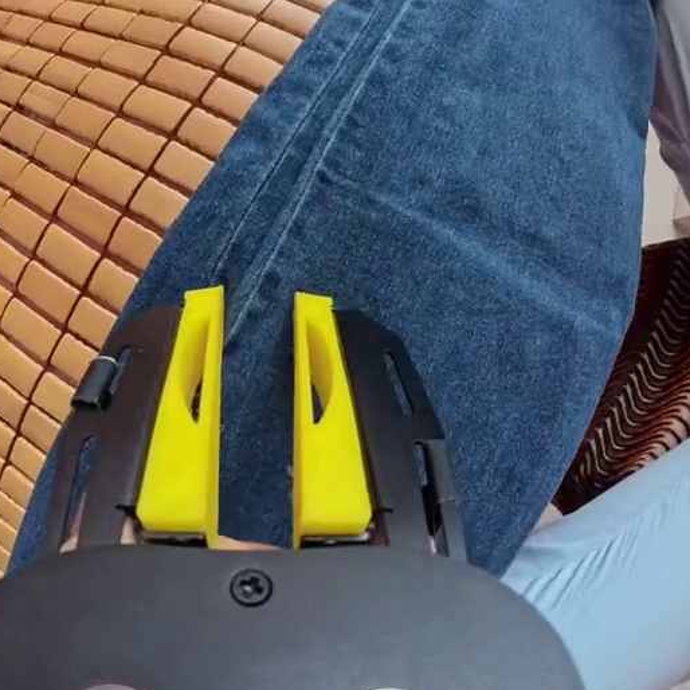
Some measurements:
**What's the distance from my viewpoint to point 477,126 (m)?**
0.21 m

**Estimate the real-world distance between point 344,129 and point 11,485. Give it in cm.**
34 cm

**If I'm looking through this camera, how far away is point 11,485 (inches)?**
8 in

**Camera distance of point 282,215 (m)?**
0.20 m

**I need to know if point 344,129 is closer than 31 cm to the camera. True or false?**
True

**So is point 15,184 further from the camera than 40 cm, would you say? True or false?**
False

